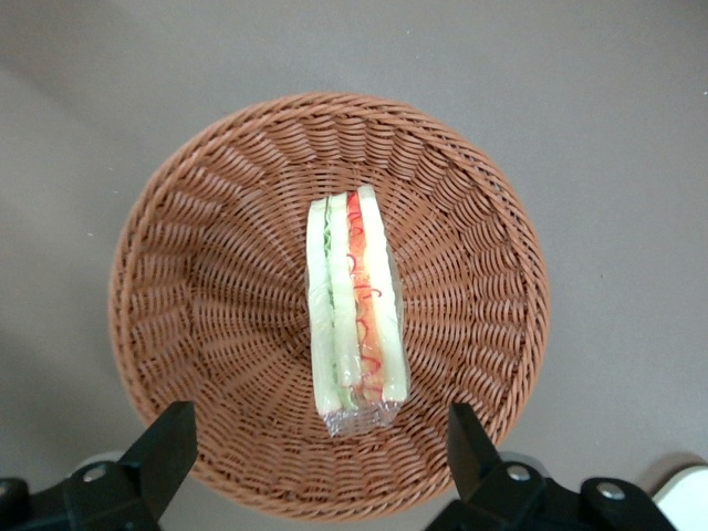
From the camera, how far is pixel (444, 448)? Its depth is about 31.1 centimetres.
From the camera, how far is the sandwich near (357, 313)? Its depth is about 23.4 centimetres.
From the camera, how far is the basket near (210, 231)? Its depth is about 32.2 centimetres.
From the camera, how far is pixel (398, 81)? Its depth is about 32.2 centimetres.
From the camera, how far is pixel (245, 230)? Its depth is about 32.1 centimetres.
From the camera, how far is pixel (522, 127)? Its depth is about 32.8 centimetres.
